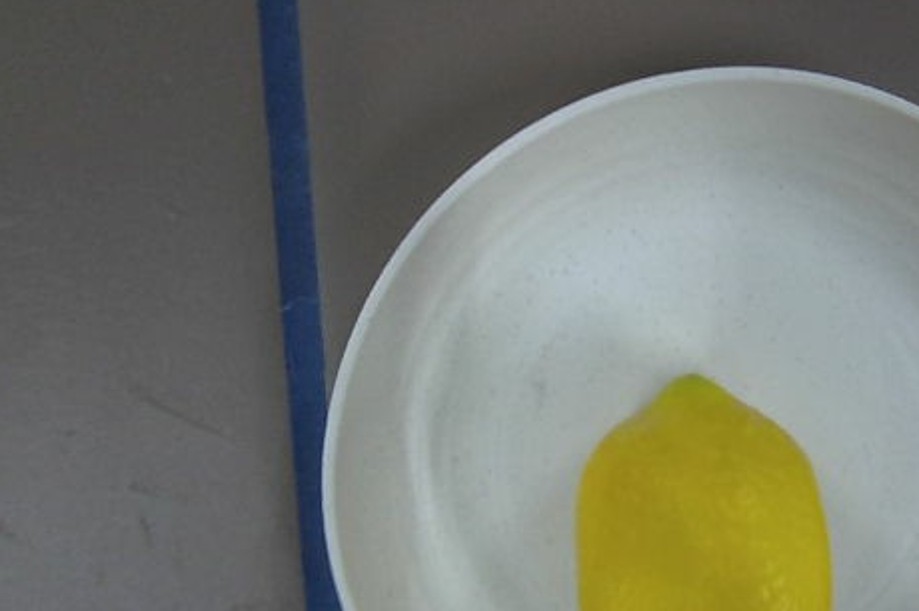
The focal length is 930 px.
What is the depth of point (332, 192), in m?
0.24
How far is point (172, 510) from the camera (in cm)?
24.6
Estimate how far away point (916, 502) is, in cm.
24.9
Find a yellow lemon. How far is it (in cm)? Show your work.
Pixel: (704, 560)
Endpoints: (580, 580), (830, 580)
Span in pixels = 830 - 580 = 250 px
Real span ~ 5.8 cm
Depth = focal length * real span / span in pixels = 930 * 5.8 / 250 = 21.6 cm
